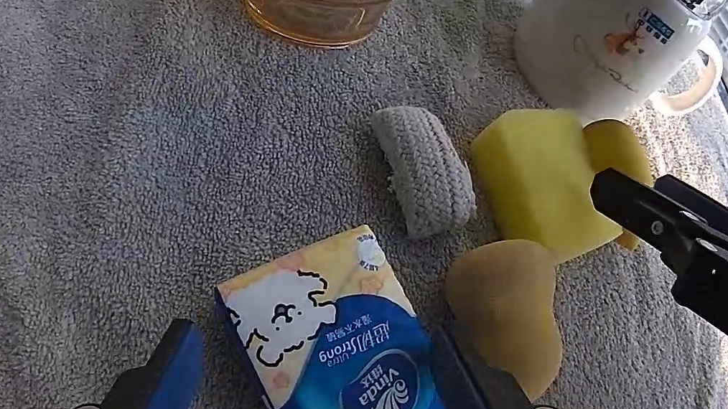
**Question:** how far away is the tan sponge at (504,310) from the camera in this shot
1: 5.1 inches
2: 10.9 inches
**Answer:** 1

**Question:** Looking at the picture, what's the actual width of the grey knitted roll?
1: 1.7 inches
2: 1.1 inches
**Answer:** 2

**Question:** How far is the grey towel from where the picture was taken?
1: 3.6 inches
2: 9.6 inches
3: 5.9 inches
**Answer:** 3

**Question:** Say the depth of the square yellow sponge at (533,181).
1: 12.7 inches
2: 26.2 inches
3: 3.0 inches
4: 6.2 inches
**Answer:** 4

